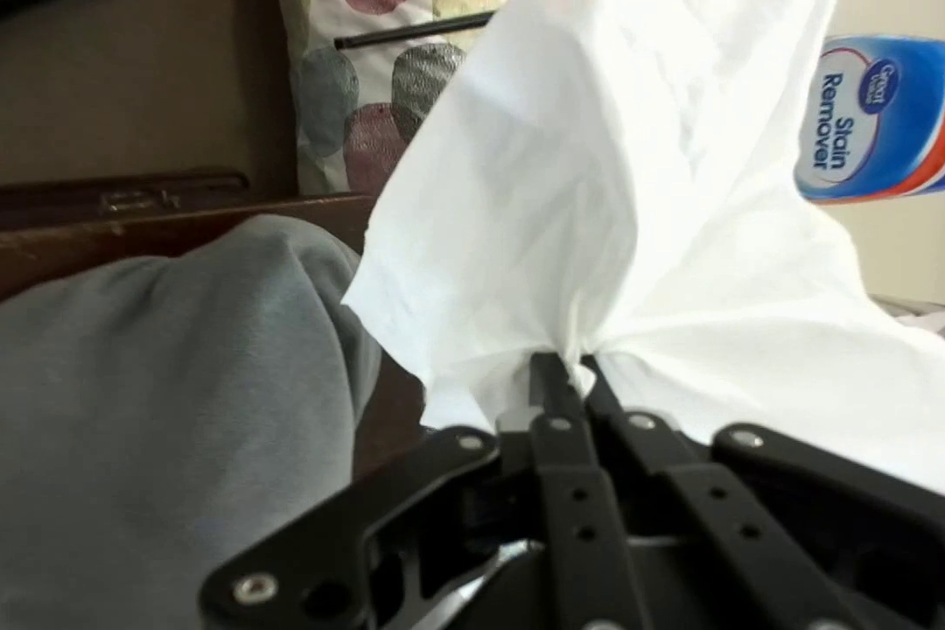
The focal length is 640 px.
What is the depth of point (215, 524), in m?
0.32
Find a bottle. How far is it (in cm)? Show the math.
Pixel: (885, 122)
Opposite edges: (900, 37), (900, 196)
Apparent span = 196 - 37 = 159 px
Physical span ≈ 9.7 cm
Distance = focal length × physical span / apparent span = 640 × 9.7 / 159 = 39.0 cm
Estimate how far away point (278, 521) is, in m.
0.33
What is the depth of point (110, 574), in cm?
31.5
